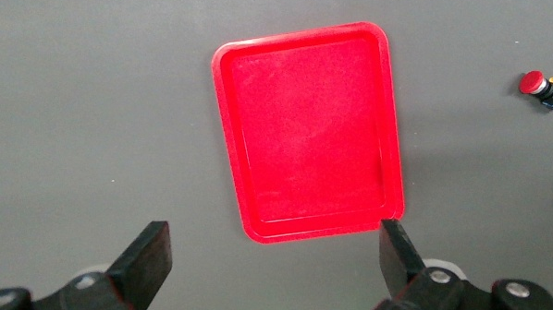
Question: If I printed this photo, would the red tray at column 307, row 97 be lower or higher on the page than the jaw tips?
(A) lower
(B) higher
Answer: B

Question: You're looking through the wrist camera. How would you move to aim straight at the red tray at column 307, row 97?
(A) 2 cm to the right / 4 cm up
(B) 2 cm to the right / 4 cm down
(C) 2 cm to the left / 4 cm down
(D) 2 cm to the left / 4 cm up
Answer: A

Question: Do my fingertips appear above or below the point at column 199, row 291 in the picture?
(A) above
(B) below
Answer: A

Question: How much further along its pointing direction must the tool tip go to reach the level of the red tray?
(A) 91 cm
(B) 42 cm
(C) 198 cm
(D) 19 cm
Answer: B

